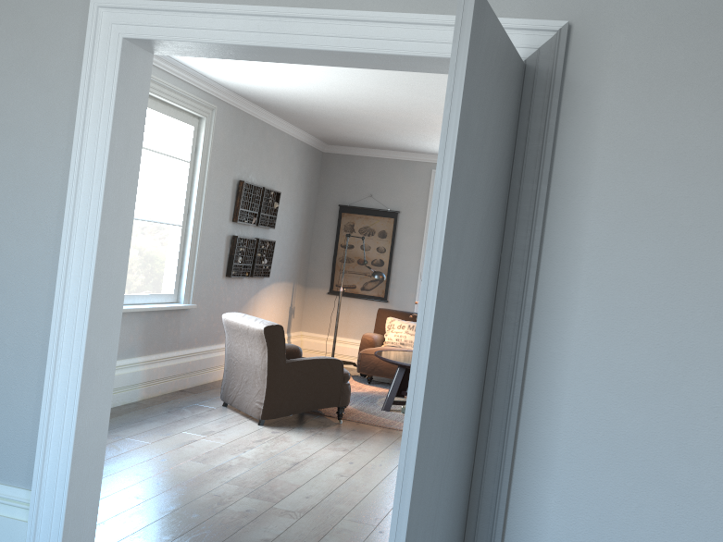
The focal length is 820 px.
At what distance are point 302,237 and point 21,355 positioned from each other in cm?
701

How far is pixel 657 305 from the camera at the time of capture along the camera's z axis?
2525 millimetres

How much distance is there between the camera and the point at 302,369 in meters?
6.43

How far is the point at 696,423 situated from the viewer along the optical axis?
2.49m

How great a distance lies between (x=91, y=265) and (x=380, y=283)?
285 inches

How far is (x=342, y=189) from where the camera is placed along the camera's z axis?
34.0 feet

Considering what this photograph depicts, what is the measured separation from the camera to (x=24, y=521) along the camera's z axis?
3066mm

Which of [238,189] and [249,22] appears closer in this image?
[249,22]

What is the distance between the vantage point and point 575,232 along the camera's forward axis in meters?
2.60

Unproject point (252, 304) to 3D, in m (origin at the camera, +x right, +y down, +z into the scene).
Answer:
(-1.17, 0.36, 8.82)

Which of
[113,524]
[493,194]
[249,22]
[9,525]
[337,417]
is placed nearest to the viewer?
[493,194]

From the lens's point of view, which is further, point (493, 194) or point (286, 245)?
point (286, 245)

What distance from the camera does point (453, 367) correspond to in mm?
2227

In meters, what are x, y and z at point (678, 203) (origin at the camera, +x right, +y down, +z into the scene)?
(0.98, -0.21, 2.52)

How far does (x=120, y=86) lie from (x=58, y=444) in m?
1.34

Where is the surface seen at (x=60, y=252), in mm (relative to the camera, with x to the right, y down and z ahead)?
(-1106, -66, 3038)

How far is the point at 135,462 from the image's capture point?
4.90 m

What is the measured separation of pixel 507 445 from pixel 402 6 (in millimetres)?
1487

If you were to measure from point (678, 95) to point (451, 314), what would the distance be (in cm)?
107

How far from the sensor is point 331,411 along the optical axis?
7.18 m

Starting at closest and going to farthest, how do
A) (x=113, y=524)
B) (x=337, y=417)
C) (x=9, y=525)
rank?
1. (x=9, y=525)
2. (x=113, y=524)
3. (x=337, y=417)

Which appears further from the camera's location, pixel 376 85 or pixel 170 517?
pixel 376 85

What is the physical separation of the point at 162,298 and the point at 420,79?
2.86m
